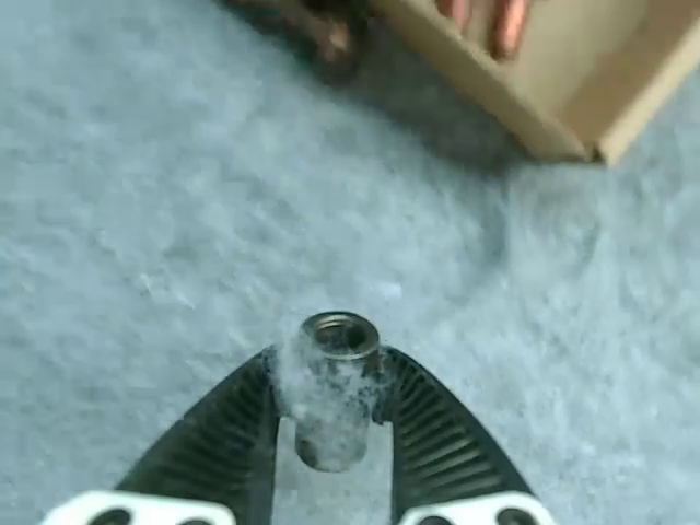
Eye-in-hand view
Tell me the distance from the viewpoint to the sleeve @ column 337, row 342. 10.9 cm
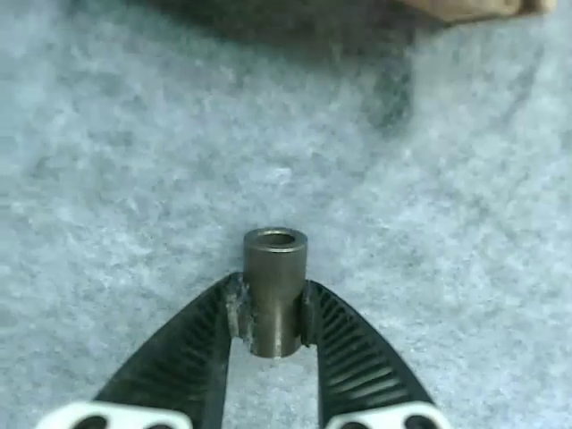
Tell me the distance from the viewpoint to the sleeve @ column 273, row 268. 10.6 cm
